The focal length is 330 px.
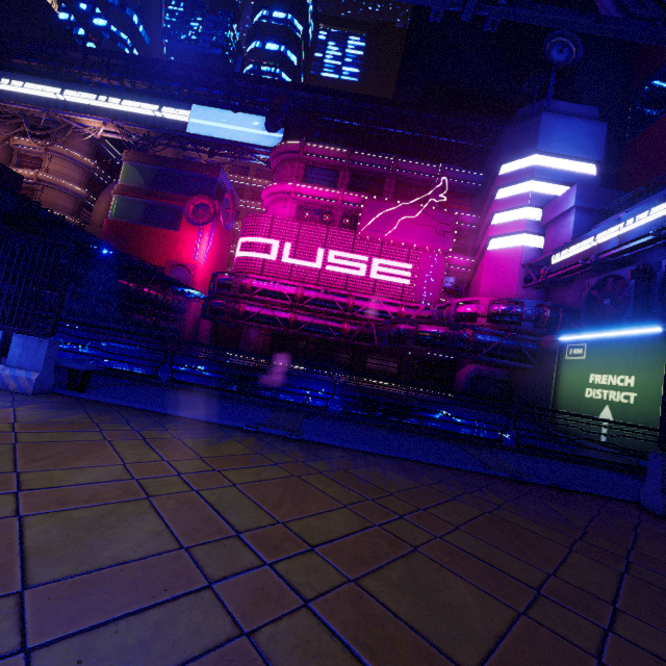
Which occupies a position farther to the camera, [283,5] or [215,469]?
[283,5]

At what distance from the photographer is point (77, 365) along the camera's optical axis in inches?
263

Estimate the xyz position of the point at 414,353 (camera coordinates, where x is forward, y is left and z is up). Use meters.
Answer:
(33.81, -8.29, -2.06)

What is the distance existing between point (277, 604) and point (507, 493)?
14.7ft

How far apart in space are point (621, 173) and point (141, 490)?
4299cm

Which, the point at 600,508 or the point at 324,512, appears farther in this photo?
the point at 600,508

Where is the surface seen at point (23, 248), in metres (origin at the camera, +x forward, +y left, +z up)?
(20.12, 18.71, 5.13)

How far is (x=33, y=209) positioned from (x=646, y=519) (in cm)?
2293

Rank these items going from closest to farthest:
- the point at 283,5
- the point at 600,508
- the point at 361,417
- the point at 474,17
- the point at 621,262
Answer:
the point at 600,508
the point at 361,417
the point at 621,262
the point at 474,17
the point at 283,5

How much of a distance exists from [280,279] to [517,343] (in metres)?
21.8

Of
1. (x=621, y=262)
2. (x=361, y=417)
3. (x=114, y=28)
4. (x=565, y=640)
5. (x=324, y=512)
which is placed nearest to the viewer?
(x=565, y=640)

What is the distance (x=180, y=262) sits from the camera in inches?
1682

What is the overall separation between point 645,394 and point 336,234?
87.8 feet

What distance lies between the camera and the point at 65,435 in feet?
13.9

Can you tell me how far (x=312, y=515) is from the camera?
331 cm

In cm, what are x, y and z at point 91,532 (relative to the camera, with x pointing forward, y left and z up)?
(243, 177, -146)

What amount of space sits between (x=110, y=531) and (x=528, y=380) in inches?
1054

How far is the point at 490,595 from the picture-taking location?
8.38 ft

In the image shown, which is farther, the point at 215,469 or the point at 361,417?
the point at 361,417

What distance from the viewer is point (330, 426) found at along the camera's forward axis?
8562mm

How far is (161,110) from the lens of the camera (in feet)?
141

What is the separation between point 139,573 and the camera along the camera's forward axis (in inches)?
83.1

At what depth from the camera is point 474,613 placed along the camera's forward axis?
2.32 m
